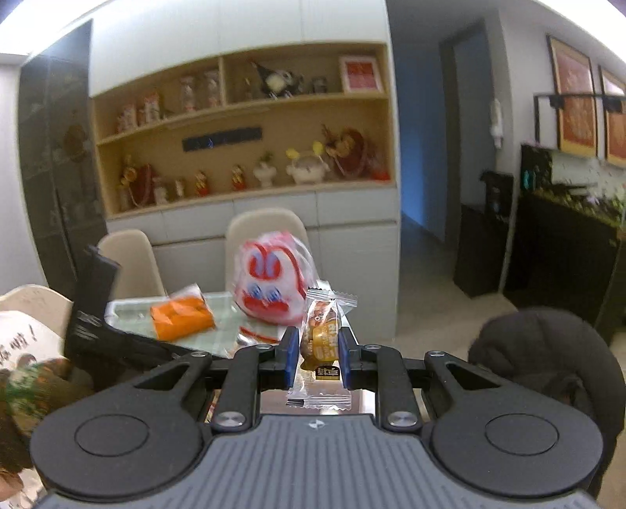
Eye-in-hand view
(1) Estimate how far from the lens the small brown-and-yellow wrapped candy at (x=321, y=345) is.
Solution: 0.4 ft
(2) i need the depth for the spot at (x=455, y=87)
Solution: 8.0 ft
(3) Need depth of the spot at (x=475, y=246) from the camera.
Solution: 6.7 ft
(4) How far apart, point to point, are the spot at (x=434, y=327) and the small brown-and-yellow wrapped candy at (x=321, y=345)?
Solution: 6.4 ft
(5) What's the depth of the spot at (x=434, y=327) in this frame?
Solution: 6.1 ft
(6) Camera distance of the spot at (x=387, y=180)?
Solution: 4.8 ft
